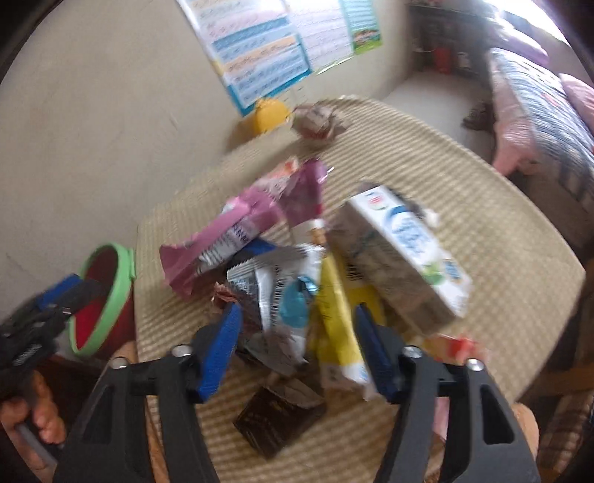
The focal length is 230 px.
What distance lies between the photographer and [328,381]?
13.1 centimetres

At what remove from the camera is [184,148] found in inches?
21.48

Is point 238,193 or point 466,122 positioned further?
point 466,122

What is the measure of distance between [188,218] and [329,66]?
0.944 meters

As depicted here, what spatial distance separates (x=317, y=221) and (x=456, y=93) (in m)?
1.892

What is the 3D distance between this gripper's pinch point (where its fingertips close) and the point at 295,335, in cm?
1.6

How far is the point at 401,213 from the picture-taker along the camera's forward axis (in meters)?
0.152

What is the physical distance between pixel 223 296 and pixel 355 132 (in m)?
0.310

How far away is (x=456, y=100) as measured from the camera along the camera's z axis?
1040 mm

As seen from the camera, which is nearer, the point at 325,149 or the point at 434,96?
the point at 325,149

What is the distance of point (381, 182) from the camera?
255 millimetres

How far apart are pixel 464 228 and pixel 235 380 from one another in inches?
10.87

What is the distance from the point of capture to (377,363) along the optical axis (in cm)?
7.4

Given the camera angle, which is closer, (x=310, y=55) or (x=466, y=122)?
(x=310, y=55)

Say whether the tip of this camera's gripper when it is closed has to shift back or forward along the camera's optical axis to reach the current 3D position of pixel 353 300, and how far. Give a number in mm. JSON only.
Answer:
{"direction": "forward", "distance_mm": 32}

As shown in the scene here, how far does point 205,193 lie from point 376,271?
31.0 cm

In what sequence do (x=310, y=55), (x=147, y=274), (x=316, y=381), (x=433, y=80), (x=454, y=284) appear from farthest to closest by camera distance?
(x=433, y=80) > (x=310, y=55) > (x=147, y=274) > (x=316, y=381) > (x=454, y=284)

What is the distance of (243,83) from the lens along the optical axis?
22.30 inches

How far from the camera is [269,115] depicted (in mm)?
624

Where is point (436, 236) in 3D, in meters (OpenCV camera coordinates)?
(0.139, -0.014, 0.199)

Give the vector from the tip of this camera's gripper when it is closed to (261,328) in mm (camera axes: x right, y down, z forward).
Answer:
(-25, 15, 14)

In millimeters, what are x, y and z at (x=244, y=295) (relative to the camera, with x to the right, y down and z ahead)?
(-36, 30, 150)

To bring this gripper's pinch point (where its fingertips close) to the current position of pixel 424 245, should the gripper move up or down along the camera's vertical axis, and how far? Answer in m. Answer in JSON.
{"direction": "up", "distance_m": 0.040}

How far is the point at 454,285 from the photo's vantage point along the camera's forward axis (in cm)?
13.0

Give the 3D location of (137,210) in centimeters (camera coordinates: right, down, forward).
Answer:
(-44.5, -11.1, 51.5)

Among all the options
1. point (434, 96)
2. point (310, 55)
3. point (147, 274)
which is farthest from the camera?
point (434, 96)

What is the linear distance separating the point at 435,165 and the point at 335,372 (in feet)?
0.890
